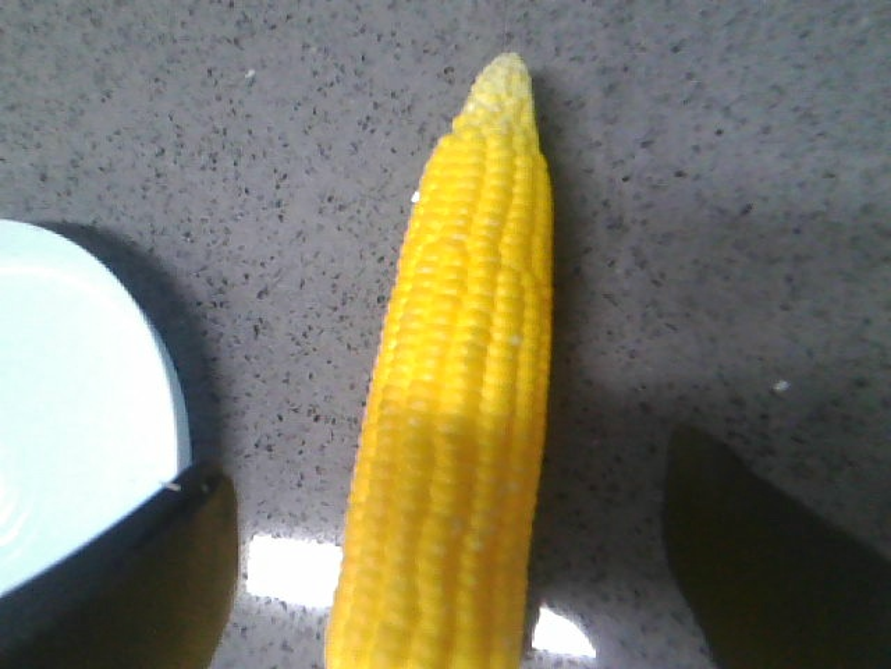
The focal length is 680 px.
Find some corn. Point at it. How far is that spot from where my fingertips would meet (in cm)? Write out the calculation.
Where the fingertips would meet: pixel (459, 506), depth ≈ 11.7 cm
Corn: pixel (432, 588), depth ≈ 15.6 cm
Ahead = object depth - fingertip depth = 15.6 - 11.7 = 3.9 cm
Right of the fingertips ≈ -0.5 cm
Down from the fingertips ≈ 2.9 cm
Total distance = √(ahead² + right² + down²) = √(3.9² + (-0.5)² + 2.9²) = 4.9 cm
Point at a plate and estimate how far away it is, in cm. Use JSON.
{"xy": [93, 425], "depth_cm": 23.8}
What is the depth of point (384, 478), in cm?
16.6
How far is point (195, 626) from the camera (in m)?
0.099
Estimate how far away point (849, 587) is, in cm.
7.3
